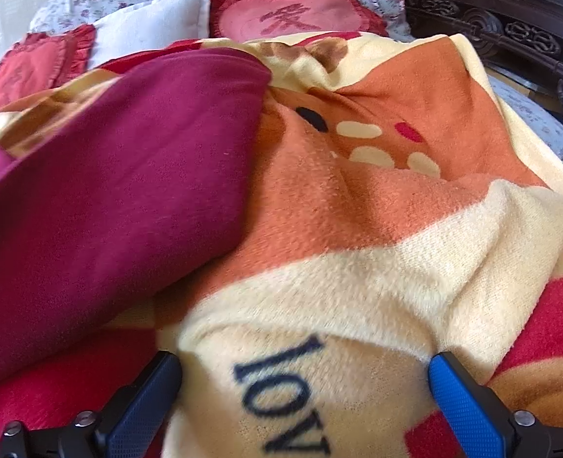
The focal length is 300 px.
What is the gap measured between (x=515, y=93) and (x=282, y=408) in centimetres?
67.4

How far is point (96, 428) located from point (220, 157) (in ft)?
0.350

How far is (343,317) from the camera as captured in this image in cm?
8.8

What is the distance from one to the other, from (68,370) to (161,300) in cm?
4.9

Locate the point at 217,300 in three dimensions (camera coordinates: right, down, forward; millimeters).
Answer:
(-22, 24, 99)

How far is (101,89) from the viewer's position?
0.607 feet

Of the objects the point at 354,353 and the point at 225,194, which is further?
the point at 225,194

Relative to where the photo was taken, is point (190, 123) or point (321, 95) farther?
point (321, 95)

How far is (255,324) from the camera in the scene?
0.295 ft

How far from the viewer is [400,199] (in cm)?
12.0

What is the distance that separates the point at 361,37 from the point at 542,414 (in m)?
0.385

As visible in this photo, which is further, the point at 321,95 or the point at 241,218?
the point at 321,95

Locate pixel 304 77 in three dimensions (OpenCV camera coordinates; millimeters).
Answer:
(21, -161, 290)

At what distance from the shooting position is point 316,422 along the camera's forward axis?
0.235 feet

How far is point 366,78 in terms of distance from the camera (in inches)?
10.33

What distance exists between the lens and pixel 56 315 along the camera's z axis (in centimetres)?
7.7

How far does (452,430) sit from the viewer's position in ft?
0.241

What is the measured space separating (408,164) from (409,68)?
0.107 m

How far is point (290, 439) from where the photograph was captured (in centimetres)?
6.9

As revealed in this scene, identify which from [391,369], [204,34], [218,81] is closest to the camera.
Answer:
[391,369]

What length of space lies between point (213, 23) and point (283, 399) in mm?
772

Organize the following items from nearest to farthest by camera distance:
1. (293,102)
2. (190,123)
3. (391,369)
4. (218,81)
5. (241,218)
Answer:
(391,369)
(241,218)
(190,123)
(218,81)
(293,102)

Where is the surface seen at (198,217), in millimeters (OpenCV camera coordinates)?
(-29, -4, 104)
